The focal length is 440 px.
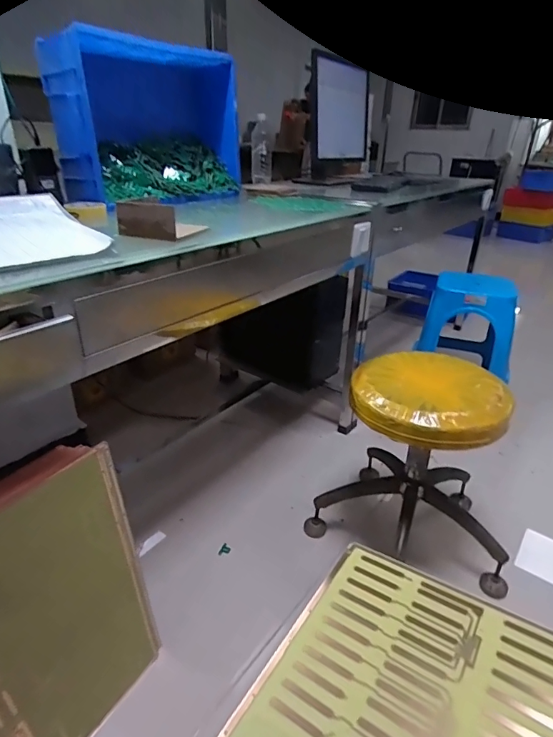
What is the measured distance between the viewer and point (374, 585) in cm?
50.3

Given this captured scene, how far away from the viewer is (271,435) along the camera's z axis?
1507mm

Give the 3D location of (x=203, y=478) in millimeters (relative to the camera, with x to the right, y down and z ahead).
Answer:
(-223, 338, 1361)

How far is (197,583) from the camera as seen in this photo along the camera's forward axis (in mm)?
1045

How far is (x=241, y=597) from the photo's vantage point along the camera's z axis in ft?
3.466

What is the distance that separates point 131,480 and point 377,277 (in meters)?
1.865

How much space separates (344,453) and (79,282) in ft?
3.376

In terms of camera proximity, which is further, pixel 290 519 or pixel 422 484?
pixel 290 519

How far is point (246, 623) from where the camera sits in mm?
1036

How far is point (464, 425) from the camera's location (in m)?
0.797

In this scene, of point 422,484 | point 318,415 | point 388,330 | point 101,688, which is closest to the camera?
point 101,688

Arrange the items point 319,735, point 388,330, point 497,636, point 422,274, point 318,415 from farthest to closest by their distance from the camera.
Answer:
1. point 422,274
2. point 388,330
3. point 318,415
4. point 497,636
5. point 319,735

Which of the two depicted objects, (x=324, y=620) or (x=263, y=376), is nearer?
(x=324, y=620)

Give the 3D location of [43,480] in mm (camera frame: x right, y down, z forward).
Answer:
(-328, 159, 625)

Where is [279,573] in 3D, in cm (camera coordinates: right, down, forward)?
(0.6, 50.6, 108.9)

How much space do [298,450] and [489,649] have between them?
3.367 feet

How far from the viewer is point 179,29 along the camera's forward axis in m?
1.232

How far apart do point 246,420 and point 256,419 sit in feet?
0.126

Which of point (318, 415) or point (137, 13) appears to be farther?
point (318, 415)

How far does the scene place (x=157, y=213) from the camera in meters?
0.721

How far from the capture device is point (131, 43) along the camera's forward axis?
3.288 feet

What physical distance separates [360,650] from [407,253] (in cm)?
230.5

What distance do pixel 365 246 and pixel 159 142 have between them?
62.1 centimetres
